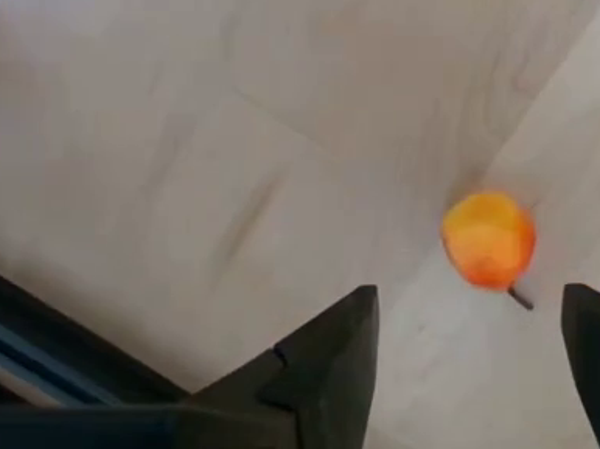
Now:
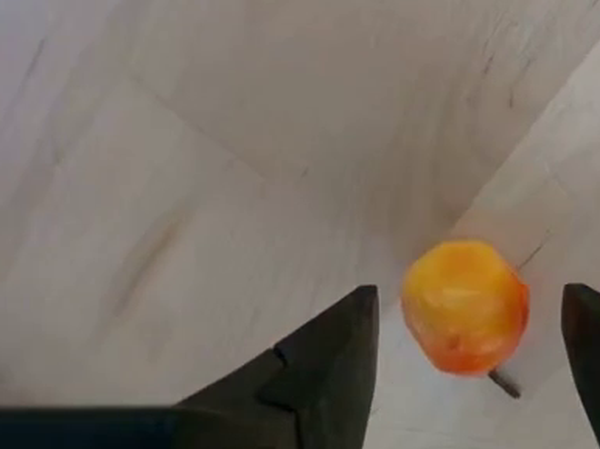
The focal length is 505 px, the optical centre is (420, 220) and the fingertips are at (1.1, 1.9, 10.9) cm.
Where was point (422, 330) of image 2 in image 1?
[458, 256]
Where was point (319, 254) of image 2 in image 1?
[378, 207]
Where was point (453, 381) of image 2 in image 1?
[480, 298]
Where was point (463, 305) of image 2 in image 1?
[488, 238]
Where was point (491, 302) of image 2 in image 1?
[508, 236]
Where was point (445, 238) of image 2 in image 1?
[472, 190]
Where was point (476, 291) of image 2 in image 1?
[497, 229]
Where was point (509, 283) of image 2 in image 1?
[521, 223]
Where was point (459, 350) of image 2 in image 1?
[485, 269]
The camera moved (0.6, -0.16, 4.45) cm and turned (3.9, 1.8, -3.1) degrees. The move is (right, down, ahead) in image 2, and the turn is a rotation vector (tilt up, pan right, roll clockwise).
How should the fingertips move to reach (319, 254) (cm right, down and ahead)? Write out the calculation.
Match in image 1: (378, 207)
Lens distortion: small
With the camera's turn undone = (378, 207) rotated by (-3.9, -1.8, 3.1) degrees = (362, 239)
Shift in x = 362 − 319 = 43 px
Pixels from centre = 362 − 420 = -58 px
Depth = (focal length × move right − pixels from centre × move ahead) ÷ shift = (505 × 0.6 − (-58) × 4.45) ÷ 43 = (303 − (-258.1)) ÷ 43 = 561.1 ÷ 43 = 13.0 cm
Right of the camera = (x − centre x) × depth ÷ focal length = (319 − 420) × 13.0 ÷ 505 = -2.6 cm
Down from the camera = (y − centre y) × depth ÷ focal length = (254 − 220) × 13.0 ÷ 505 = 0.9 cm
Offset = (right, down, depth) − fingertips = (-2.6, 0.9, 13.0) − (1.1, 1.9, 10.9) = (-3.7, -1.0, 2.1) cm
Between the fingers? no
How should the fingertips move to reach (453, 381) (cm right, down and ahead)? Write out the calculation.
Match in image 1: (480, 298)
Lens distortion: small
With the camera's turn undone = (480, 298) rotated by (-3.9, -1.8, 3.1) degrees = (459, 336)
Shift in y = 336 − 381 = -45 px
Pixels from centre = 336 − 220 = 116 px
Depth = (focal length × move down − pixels from centre × move ahead) ÷ shift = (505 × (-0.16) − 116 × 4.45) ÷ (-45) = (-80.8 − 516.2) ÷ (-45) = -597 ÷ (-45) = 13.3 cm
Right of the camera = (x − centre x) × depth ÷ focal length = (453 − 420) × 13.3 ÷ 505 = 0.9 cm
Down from the camera = (y − centre y) × depth ÷ focal length = (381 − 220) × 13.3 ÷ 505 = 4.2 cm
Offset = (right, down, depth) − fingertips = (0.9, 4.2, 13.3) − (1.1, 1.9, 10.9) = (-0.2, 2.3, 2.4) cm
Between the fingers? no
